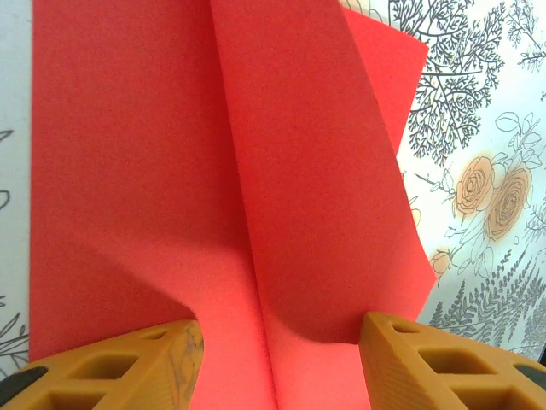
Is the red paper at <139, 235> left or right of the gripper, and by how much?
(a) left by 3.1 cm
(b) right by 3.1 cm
a
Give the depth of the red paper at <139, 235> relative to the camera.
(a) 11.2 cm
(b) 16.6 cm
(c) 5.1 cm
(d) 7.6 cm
d
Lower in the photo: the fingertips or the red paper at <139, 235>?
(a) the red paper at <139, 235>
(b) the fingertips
b
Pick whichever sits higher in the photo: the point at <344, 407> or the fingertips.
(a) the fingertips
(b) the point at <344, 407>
a
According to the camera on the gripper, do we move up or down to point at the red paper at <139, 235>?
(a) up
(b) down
a
